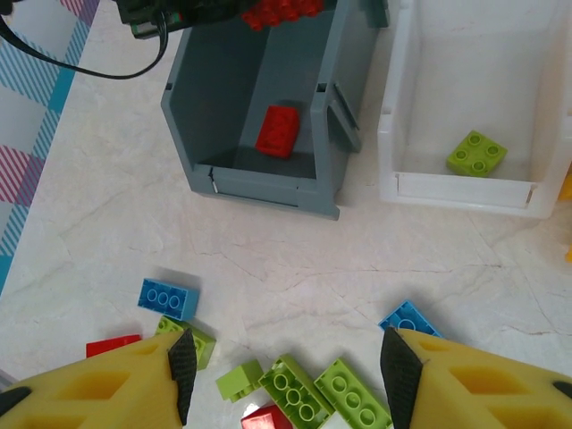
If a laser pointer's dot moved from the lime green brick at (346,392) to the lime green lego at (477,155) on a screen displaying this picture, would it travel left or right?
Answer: Right.
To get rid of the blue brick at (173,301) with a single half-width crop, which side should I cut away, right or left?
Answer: Left.
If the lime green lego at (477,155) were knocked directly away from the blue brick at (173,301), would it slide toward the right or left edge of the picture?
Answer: Right.
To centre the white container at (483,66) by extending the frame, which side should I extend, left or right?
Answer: Right.
